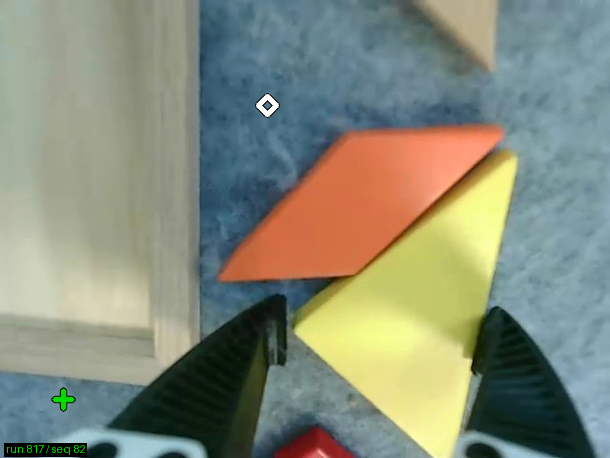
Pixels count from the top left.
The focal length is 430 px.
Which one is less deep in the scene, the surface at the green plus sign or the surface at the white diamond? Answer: the surface at the white diamond
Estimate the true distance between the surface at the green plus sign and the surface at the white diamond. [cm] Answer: 11.1 cm
